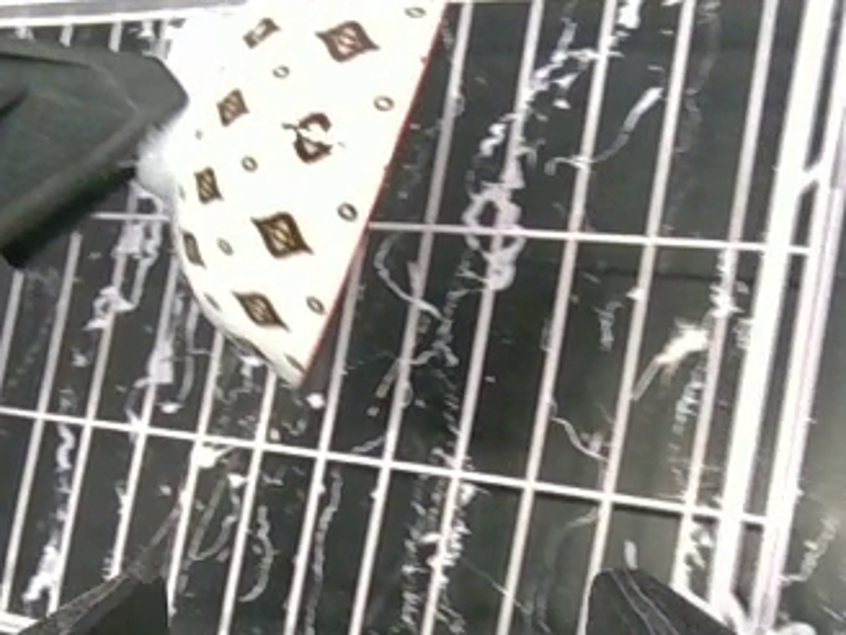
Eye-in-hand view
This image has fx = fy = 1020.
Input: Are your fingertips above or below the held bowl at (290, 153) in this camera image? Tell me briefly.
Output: The fingertips appear below the held bowl at (290, 153) in the camera image.
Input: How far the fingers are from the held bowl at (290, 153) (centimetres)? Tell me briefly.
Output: 11.3 cm away.
